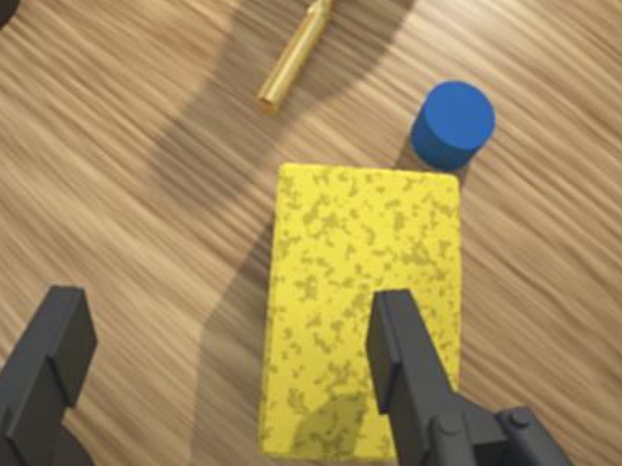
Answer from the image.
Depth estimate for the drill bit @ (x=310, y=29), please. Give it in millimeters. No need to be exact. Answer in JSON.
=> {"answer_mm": 209}
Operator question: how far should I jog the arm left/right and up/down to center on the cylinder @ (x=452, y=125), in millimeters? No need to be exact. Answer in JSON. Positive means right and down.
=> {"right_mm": 79, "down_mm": -28}
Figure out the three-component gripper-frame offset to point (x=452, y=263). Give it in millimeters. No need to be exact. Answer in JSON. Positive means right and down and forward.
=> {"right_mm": 68, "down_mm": -1, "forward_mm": 23}
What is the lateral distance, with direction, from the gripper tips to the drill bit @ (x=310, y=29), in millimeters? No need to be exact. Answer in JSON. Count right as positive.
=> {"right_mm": 29}
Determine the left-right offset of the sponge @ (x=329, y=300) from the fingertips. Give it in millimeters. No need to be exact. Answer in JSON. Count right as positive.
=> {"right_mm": 29}
